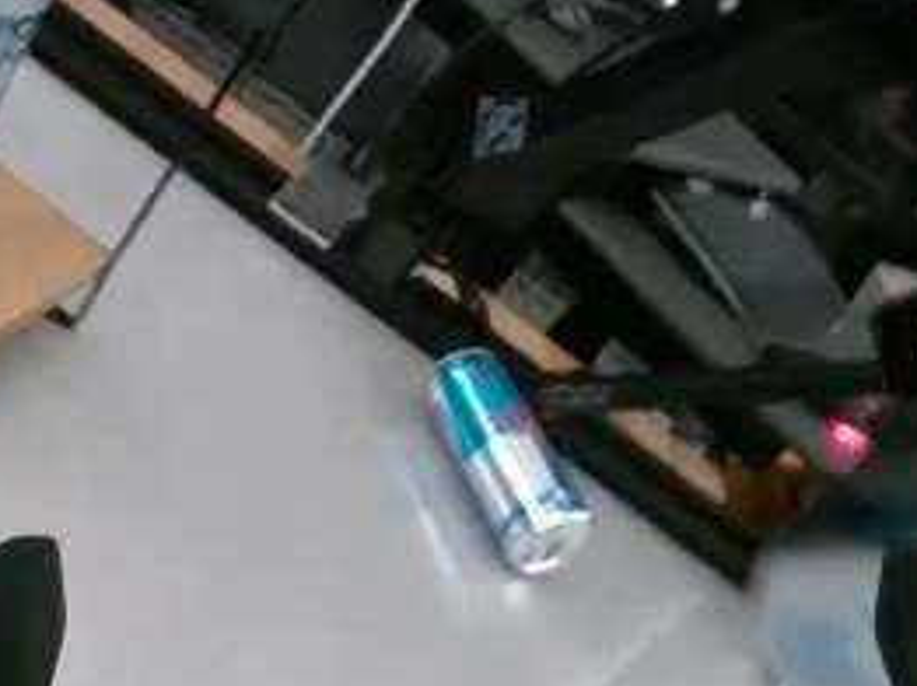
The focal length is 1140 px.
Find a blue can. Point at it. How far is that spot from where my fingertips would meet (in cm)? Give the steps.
Where the fingertips would meet: pixel (465, 585), depth ≈ 11.0 cm
Blue can: pixel (512, 456), depth ≈ 64.4 cm
Ahead = object depth - fingertip depth = 64.4 - 11.0 = 53.4 cm
Right of the fingertips ≈ 7.6 cm
Down from the fingertips ≈ 2.0 cm
Distance = sqrt(ahead^2 + right^2 + down^2) = sqrt(53.4^2 + 7.6^2 + 2.0^2) = 54.0 cm
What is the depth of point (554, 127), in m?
0.662
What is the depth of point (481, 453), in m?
0.653
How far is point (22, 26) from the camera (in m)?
0.452
